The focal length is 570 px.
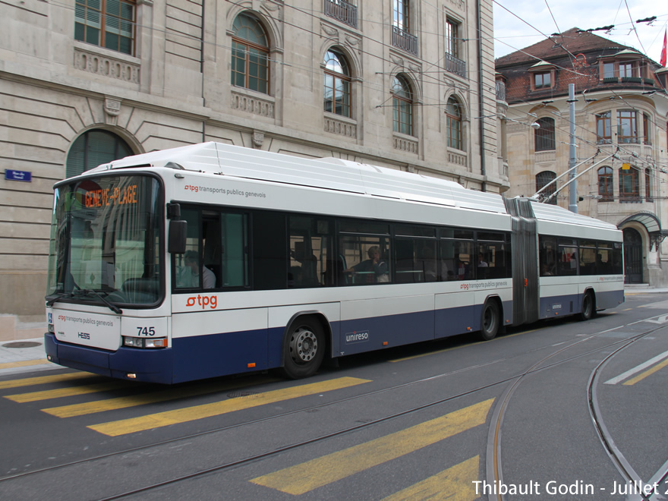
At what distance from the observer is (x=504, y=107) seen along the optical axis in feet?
104

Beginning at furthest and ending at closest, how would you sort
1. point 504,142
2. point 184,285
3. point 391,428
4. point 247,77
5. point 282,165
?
1. point 504,142
2. point 247,77
3. point 282,165
4. point 184,285
5. point 391,428

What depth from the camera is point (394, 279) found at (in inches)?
396

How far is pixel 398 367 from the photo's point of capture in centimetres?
948

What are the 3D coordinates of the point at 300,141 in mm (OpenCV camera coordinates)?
(-1100, -3544, 18500)

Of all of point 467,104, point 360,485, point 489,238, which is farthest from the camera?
point 467,104

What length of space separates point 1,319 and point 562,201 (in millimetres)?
44012

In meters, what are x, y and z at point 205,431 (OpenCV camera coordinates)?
(-1.28, 1.81, 5.67)

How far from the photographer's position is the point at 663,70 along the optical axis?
43845 millimetres

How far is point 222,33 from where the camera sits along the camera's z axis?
16453mm

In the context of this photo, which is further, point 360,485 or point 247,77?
point 247,77

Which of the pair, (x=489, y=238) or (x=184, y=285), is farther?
(x=489, y=238)

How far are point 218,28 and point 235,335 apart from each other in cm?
1185

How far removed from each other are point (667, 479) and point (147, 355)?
5188mm

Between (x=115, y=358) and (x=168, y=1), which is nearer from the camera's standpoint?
(x=115, y=358)

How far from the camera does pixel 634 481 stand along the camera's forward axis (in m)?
4.31

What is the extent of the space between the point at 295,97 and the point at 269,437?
14.7m

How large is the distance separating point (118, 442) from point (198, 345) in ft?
5.95

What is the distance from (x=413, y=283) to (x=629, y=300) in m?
20.7

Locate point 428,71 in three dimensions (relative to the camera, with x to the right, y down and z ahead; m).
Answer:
(4.04, -7.64, 24.31)

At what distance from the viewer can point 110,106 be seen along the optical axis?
13789 millimetres

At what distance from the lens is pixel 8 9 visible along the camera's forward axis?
40.2ft

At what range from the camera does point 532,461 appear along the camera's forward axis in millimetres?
4770
